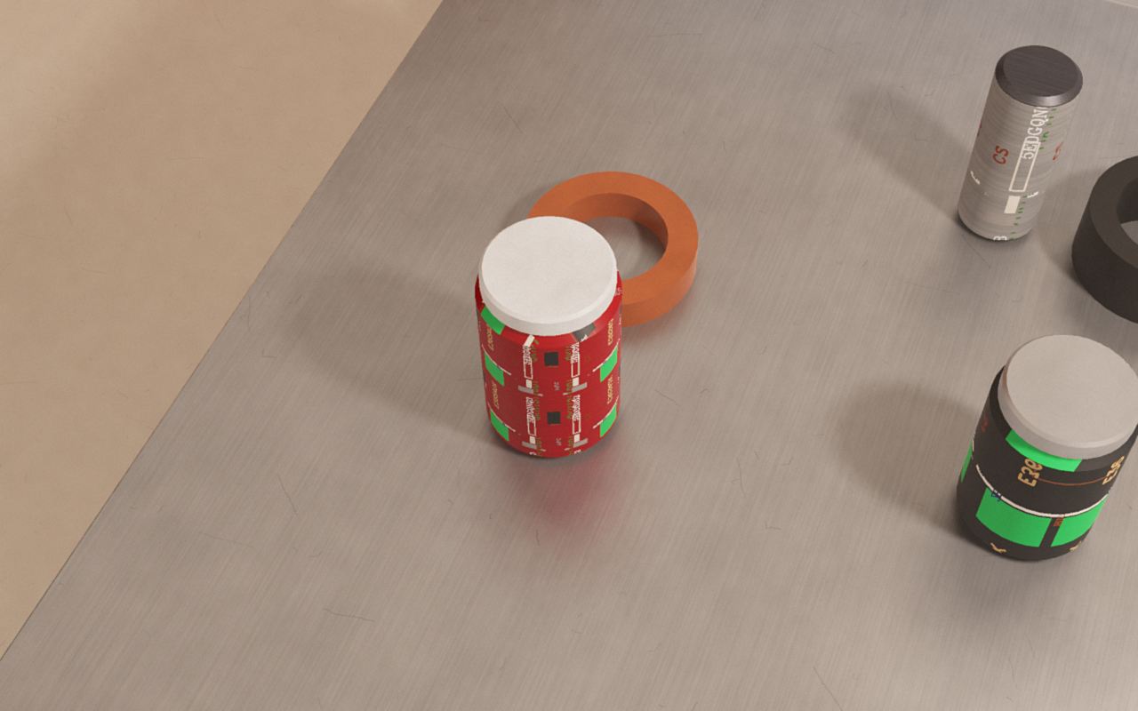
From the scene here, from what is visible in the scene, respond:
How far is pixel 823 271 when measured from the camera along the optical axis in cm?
104.3

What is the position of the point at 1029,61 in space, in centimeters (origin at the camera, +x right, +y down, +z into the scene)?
(28.3, -18.1, 96.6)

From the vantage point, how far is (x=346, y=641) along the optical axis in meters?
0.891

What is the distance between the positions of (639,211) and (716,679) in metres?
0.337

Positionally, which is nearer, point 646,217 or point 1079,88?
point 1079,88

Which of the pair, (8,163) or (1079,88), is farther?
(8,163)

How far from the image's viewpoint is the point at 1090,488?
2.776ft

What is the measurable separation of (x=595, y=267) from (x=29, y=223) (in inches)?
49.21

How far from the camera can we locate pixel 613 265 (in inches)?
34.33

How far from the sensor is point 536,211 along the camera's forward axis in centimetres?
104.7

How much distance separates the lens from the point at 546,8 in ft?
3.933

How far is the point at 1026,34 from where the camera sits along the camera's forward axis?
3.852ft

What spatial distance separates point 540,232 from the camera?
2.907 feet

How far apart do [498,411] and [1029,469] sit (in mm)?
306

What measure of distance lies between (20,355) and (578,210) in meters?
0.981

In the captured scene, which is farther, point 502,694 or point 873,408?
point 873,408

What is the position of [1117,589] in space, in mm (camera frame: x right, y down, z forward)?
(315, 135, 902)
